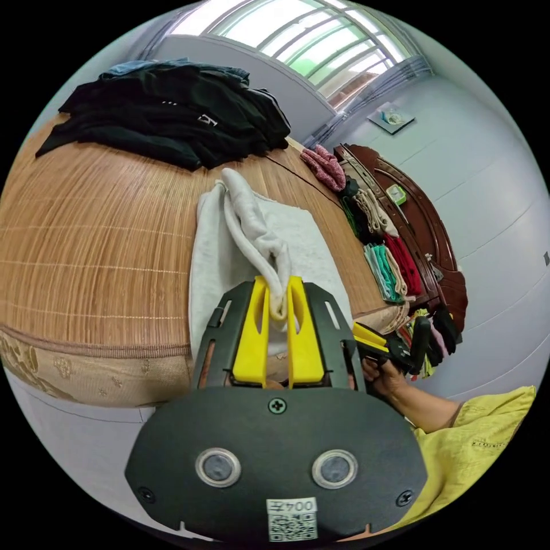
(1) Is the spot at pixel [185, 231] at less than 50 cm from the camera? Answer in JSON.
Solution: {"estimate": true}
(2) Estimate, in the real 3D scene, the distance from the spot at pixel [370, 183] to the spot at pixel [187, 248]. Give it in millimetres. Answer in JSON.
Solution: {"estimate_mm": 2234}
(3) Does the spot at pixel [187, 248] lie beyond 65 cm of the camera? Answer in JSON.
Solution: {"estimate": false}
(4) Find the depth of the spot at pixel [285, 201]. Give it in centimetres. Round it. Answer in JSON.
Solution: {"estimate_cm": 69}
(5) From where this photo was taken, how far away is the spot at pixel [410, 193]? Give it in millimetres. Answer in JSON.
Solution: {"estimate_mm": 1388}
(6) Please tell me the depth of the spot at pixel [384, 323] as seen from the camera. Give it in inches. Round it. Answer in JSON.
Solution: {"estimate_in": 38}
